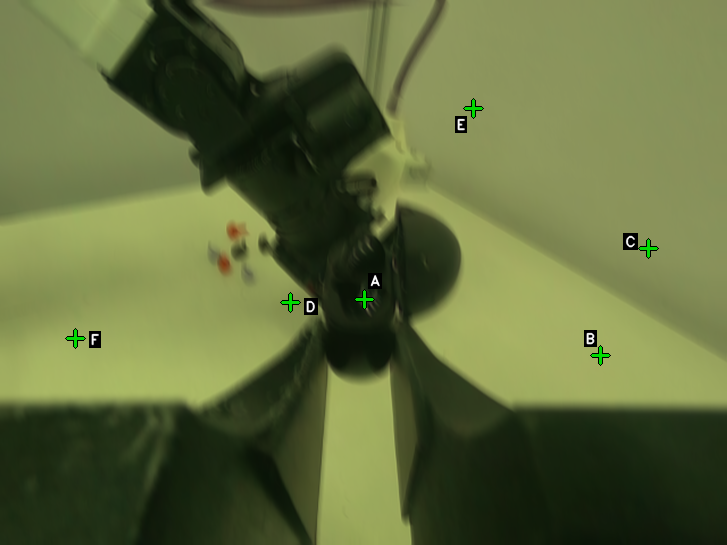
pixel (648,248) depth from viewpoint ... 572 millimetres
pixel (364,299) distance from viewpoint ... 118 millimetres
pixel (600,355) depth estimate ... 490 millimetres
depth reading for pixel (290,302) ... 506 millimetres
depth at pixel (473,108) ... 731 millimetres
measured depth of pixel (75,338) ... 426 millimetres
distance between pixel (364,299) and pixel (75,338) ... 421 millimetres
